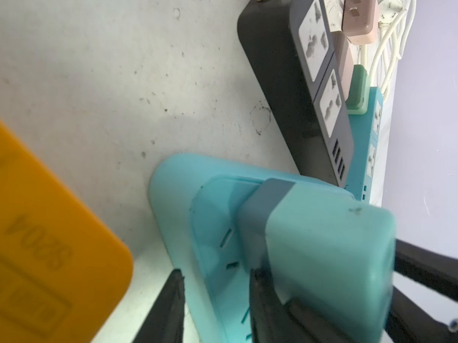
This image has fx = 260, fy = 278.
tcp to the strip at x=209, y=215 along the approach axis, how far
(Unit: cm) Approx. 0.9 cm.
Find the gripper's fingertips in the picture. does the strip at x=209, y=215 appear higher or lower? Higher.
